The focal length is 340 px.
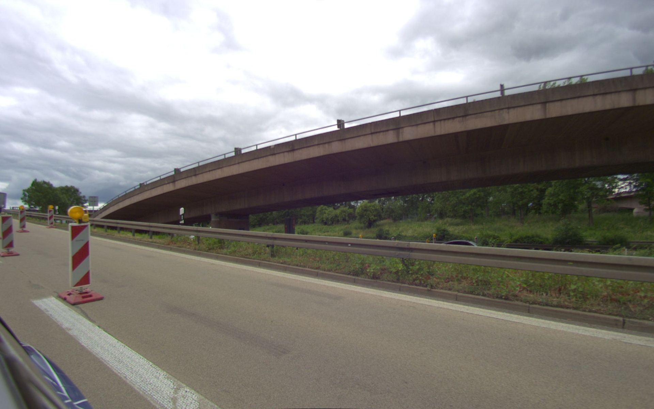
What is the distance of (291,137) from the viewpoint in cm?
1939

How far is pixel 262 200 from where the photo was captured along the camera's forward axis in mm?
25735

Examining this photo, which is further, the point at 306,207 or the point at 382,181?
the point at 306,207

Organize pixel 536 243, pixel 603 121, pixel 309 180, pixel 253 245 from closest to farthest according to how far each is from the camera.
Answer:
pixel 253 245, pixel 603 121, pixel 309 180, pixel 536 243

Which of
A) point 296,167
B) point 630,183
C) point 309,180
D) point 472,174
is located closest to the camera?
point 472,174

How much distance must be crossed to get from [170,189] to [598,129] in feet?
88.0

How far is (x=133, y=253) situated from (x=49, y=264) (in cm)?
253

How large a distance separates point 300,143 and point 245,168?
4384 mm

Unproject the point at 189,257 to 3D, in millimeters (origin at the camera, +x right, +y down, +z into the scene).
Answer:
(-4168, 1639, 10678)

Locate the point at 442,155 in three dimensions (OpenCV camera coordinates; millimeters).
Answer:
(6636, -2561, 18746)

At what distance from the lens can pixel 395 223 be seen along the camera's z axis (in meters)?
66.0

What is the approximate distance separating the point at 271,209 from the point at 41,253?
16.8 metres

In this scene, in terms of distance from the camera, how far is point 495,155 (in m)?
18.1

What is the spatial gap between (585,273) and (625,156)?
647 inches

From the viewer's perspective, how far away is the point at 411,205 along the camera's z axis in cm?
6779

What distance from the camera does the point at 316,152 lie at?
1824 cm

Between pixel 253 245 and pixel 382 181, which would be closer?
pixel 253 245

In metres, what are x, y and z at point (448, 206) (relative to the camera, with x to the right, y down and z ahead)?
(19.75, 0.43, 53.20)

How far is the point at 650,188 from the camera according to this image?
34633mm

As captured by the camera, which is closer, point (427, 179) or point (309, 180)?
point (427, 179)

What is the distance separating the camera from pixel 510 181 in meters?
19.8

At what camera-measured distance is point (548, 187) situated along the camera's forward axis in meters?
47.2

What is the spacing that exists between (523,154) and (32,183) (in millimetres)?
69839
